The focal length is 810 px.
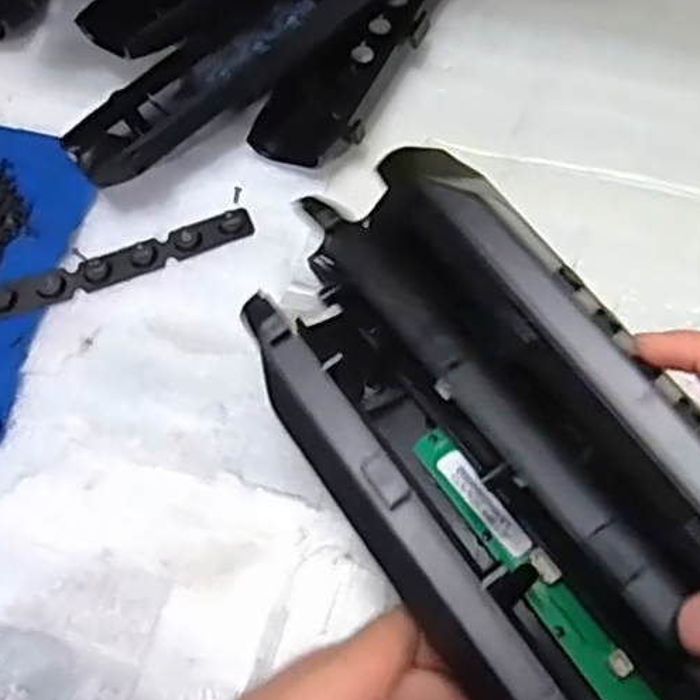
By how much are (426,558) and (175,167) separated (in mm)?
242

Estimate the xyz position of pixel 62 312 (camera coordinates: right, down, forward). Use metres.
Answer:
(-0.132, -0.018, 0.388)

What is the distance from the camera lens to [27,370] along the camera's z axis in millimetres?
379

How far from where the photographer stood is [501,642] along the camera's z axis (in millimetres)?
255

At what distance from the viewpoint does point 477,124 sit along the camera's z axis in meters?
0.417

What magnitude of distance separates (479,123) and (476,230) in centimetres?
13.9

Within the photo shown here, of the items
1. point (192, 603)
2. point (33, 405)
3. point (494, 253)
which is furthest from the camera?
point (33, 405)

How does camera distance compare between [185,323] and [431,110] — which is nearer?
[185,323]

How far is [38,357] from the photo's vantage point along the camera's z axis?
381 millimetres

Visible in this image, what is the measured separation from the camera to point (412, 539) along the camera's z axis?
272 mm

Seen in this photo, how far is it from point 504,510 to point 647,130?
0.712ft

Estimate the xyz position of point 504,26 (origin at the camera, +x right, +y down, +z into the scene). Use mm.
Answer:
(87, -181, 445)

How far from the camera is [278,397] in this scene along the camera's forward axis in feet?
0.987

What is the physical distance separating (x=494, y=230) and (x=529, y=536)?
0.121m

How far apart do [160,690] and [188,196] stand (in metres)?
0.223

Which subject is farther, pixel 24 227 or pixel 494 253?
pixel 24 227

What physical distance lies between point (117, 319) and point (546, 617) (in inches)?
9.01

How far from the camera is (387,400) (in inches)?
13.78

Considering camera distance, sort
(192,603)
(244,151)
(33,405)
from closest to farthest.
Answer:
(192,603)
(33,405)
(244,151)

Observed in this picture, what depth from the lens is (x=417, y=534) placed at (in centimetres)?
27.2

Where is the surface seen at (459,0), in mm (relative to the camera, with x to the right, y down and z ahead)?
(62, -197, 452)

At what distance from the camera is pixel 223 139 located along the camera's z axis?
1.360ft

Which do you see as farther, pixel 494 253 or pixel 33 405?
pixel 33 405
